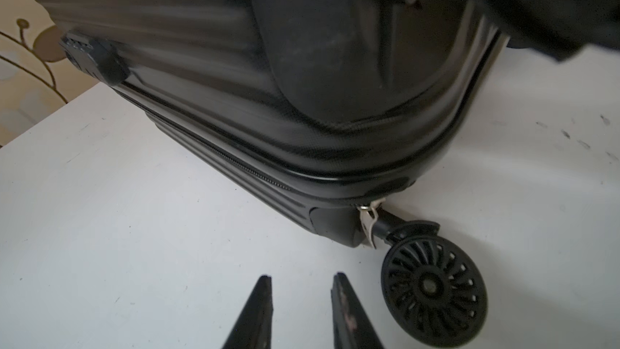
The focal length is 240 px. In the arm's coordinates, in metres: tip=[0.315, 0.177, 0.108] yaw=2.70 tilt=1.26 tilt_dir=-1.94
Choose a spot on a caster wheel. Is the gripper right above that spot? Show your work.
Caster wheel: pixel (433, 286)
Going straight down, the gripper lands at: (325, 342)
Gap right in the picture ≈ 0.071 m
Gap up in the picture ≈ 0.020 m
Picture right, in the arm's axes = (cos(yaw), sin(yaw)) = (cos(2.70), sin(2.70)) = (-0.904, 0.427)
Picture up, in the arm's axes = (-sin(yaw), cos(yaw)) = (-0.427, -0.904)
Move = gap right × picture right + gap up × picture up = 0.071 × (-0.904, 0.427) + 0.020 × (-0.427, -0.904) = (-0.073, 0.012) m
Target = tip + move = (0.315, 0.177) + (-0.073, 0.012) = (0.242, 0.189) m
Length of the move = √((-0.073)² + 0.012²) = 0.074 m
Lined up (within 0.02 m)? 0.074 ≥ 0.02, so no
